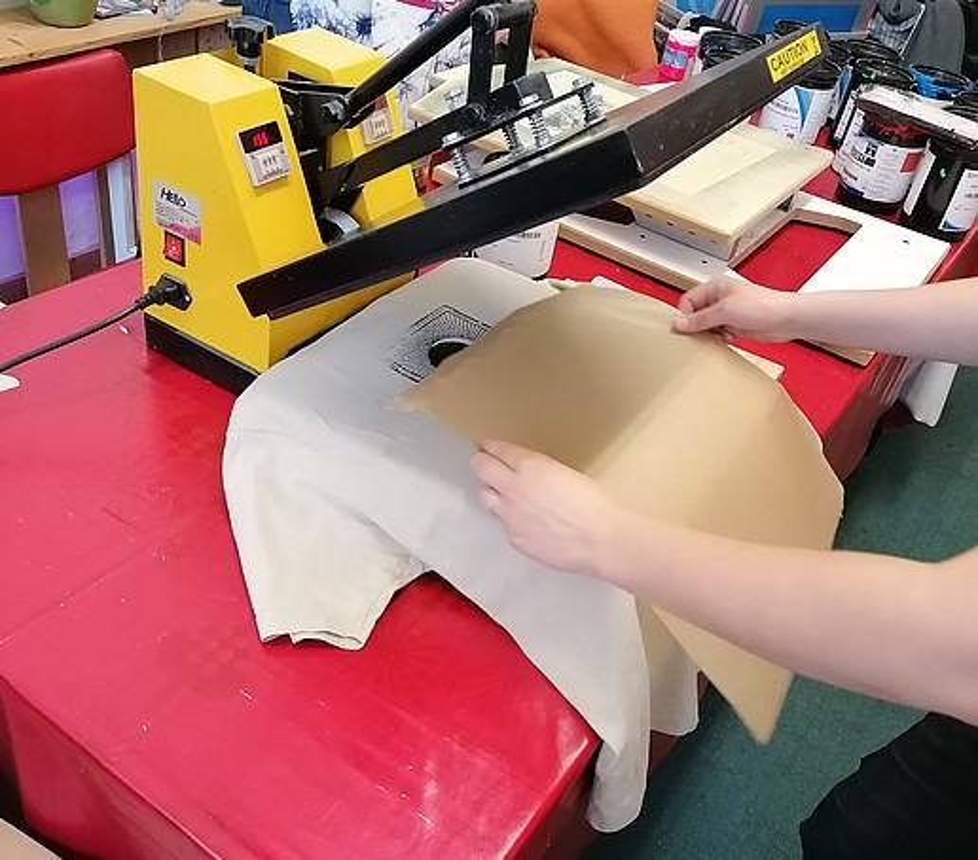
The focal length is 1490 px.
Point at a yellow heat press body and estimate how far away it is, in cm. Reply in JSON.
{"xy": [245, 196], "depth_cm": 140.4}
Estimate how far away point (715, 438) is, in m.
1.377
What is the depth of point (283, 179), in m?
1.430
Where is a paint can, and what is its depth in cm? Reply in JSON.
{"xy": [878, 163], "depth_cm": 204.5}
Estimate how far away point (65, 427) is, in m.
1.449
